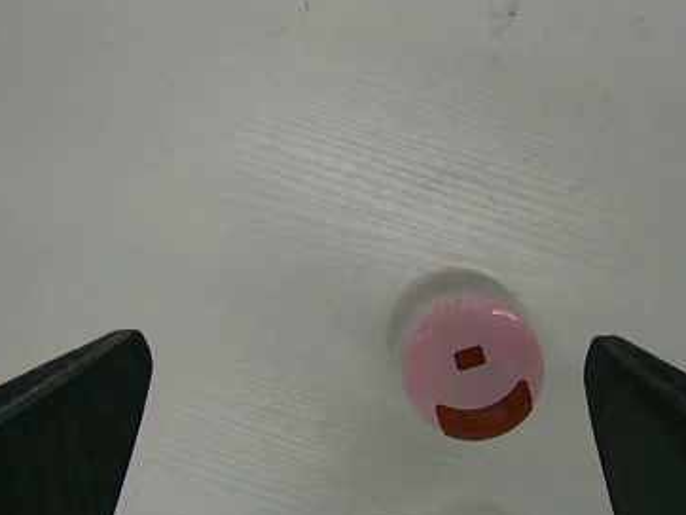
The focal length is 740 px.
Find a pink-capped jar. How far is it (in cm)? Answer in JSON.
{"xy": [467, 347], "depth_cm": 23.8}
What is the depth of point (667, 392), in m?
0.108
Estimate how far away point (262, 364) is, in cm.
34.7
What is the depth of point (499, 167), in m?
0.343
